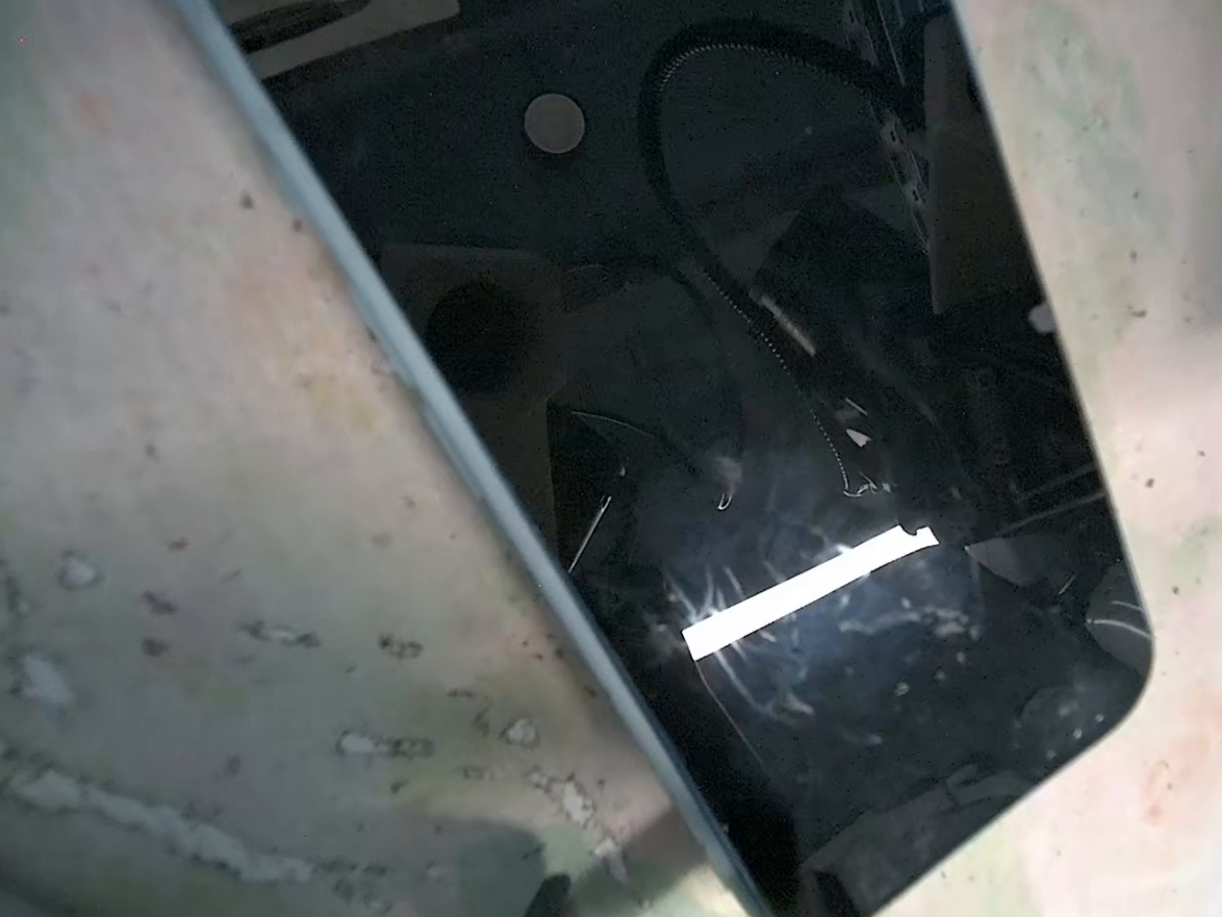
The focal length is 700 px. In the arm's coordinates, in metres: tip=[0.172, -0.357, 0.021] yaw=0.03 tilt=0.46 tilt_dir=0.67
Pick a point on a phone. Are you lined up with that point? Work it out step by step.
Phone: at (590, 58)
Going straight down, the gripper lands at: (651, 855)
Gap right in the image ≈ -0.007 m
Gap up in the image ≈ 0.099 m
Image right, in the arm's axes = (cos(yaw), sin(yaw)) = (cos(0.03), sin(0.03)) = (1.000, 0.030)
Image up, in the arm's axes = (-sin(yaw), cos(yaw)) = (-0.030, 1.000)
Move = gap right × image right + gap up × image up = -0.007 × (1.000, 0.030) + 0.099 × (-0.030, 1.000) = (-0.010, 0.099) m
Target = tip + move = (0.172, -0.357) + (-0.010, 0.099) = (0.162, -0.258) m
Length of the move = √((-0.010)² + 0.099²) = 0.100 m
Lined up (within 0.02 m)? 0.100 ≥ 0.02, so no
